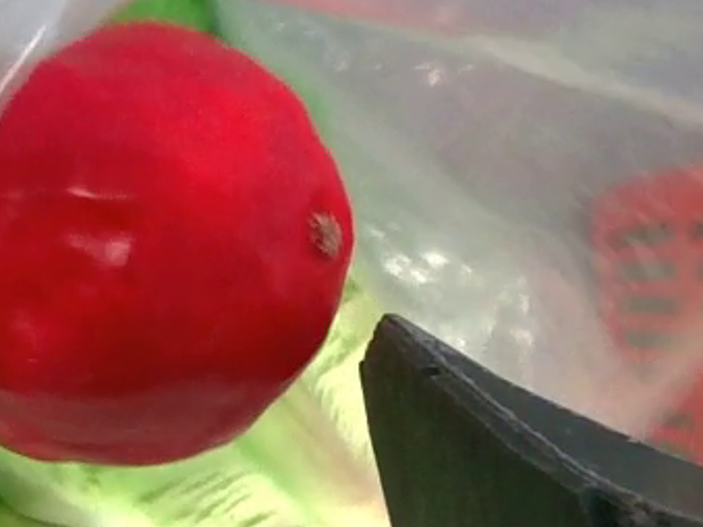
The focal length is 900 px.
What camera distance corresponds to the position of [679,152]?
459 mm

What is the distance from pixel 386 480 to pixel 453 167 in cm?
27.9

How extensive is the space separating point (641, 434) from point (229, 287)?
1.067ft

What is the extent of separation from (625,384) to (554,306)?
0.043 meters

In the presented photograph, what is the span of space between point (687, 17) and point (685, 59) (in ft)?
0.064

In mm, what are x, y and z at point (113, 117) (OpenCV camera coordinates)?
(-33, -20, 121)

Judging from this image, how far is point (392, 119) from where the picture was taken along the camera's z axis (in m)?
0.394

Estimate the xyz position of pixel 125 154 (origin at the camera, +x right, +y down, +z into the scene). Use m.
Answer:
(-0.031, -0.015, 0.118)

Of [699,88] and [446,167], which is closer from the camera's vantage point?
[446,167]

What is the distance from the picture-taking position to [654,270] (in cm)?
39.1

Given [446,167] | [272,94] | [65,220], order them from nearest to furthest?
[65,220] < [272,94] < [446,167]

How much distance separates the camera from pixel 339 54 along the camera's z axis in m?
0.383

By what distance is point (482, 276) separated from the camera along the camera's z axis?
0.414 m

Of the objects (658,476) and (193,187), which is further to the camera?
(193,187)

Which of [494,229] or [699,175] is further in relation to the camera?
[494,229]

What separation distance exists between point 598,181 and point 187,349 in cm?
34.7

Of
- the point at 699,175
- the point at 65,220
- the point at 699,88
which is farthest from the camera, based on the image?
the point at 699,88

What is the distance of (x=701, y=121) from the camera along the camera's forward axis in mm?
464

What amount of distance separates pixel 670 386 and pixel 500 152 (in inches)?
4.58

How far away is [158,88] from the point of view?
12.7 cm

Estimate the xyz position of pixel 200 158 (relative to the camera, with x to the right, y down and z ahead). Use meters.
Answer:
(-0.021, -0.015, 0.123)

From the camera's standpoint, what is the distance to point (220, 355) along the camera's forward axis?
12.5cm

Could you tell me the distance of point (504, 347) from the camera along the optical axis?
1.379 ft
